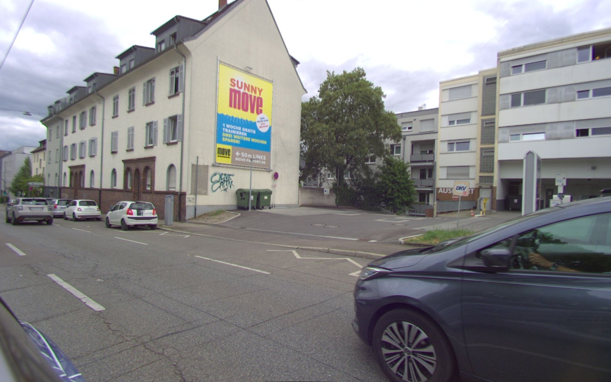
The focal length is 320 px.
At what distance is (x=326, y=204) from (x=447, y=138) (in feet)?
49.1

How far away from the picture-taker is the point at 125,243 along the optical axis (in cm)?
1119

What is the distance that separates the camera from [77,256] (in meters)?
8.43

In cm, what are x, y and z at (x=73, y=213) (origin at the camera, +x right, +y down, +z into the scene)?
(-1564, 158, 2181)

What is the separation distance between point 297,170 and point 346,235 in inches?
572

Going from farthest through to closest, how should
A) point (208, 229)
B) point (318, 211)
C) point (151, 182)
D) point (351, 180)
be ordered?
point (351, 180), point (318, 211), point (151, 182), point (208, 229)

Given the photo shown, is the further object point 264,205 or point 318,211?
point 318,211

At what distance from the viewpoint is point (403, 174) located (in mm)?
31183

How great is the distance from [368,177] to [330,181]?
36.0ft

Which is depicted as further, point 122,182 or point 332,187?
point 332,187

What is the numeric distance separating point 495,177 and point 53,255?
3261 cm

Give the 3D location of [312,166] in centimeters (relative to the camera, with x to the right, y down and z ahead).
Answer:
(119, -227, 3138)

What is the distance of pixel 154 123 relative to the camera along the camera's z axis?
22666mm

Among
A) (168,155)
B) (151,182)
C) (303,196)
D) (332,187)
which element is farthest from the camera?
(332,187)

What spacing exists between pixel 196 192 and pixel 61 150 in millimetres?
31607

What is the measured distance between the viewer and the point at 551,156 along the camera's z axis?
24.1m

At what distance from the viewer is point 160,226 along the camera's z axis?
18.9 m

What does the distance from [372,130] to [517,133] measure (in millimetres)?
11492

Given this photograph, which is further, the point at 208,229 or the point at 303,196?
the point at 303,196

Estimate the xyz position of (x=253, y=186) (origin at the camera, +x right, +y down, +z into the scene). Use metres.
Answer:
(-3.47, -0.28, 23.41)

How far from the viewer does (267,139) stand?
24.2 metres

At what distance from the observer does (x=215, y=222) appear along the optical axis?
60.7ft

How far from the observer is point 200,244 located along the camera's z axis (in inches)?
454
